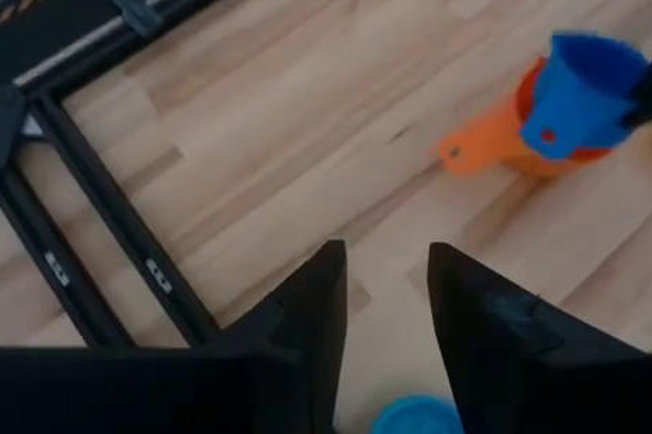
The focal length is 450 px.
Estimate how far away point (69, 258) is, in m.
0.332
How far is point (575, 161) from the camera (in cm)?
31.8
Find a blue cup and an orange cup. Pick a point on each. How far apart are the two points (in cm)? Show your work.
Blue cup: pixel (585, 115), depth ≈ 27.6 cm
Orange cup: pixel (498, 147), depth ≈ 32.8 cm
Difference across the image ≈ 4.0 cm
Depth difference = 32.8 − 27.6 = 5.2 cm
Straight-line distance = √(difference across the image² + depth difference²) = √(4.0² + 5.2²) = 6.6 cm
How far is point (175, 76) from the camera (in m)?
0.389
